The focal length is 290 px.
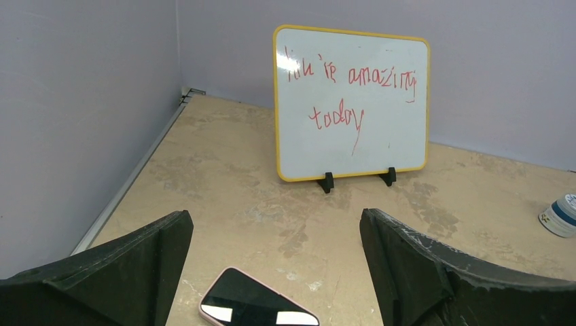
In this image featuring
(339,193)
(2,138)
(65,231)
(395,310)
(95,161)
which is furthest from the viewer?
(339,193)

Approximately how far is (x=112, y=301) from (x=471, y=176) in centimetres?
78.7

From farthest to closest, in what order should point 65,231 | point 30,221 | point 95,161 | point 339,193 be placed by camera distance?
1. point 339,193
2. point 95,161
3. point 65,231
4. point 30,221

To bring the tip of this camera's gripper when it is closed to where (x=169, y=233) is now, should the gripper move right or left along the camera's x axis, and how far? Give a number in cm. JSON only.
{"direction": "left", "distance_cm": 4.3}

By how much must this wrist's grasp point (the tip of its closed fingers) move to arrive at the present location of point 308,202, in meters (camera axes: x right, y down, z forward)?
(0.037, 0.043, 0.393)

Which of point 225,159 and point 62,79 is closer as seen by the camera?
point 62,79

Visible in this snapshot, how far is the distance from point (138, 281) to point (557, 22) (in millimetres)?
862

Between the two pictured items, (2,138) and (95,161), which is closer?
(2,138)

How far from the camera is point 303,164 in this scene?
54.6 cm

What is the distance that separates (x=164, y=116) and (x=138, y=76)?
0.151 meters

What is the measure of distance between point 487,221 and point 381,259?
1.978ft

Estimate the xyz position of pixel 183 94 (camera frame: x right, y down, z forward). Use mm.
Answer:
(-282, -183, 751)

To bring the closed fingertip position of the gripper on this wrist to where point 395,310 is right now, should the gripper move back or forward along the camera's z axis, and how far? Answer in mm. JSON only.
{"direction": "back", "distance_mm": 42}

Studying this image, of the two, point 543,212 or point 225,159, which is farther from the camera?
point 543,212

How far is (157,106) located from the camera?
0.622 meters

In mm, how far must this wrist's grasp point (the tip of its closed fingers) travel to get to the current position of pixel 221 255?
319

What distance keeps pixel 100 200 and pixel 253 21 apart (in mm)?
473

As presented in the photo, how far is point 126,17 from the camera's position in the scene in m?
0.455

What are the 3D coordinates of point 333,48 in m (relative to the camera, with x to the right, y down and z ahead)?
(0.076, -0.217, 0.540)

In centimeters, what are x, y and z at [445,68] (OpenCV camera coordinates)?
(36.1, -22.9, 68.5)

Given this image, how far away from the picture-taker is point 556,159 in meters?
0.819

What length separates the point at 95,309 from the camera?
76 mm

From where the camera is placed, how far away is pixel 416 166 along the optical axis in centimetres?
63.7

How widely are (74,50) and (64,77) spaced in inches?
1.45

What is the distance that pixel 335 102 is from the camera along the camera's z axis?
555mm

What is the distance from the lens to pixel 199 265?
41.3 centimetres

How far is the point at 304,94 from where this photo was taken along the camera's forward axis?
20.94 inches
